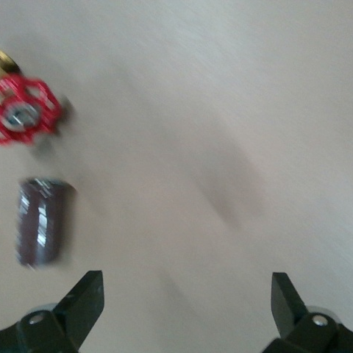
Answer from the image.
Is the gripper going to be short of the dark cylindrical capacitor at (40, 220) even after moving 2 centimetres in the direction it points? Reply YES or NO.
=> YES
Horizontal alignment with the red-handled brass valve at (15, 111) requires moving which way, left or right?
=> left
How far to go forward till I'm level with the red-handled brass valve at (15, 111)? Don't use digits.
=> two centimetres
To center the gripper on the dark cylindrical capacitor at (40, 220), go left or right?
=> left
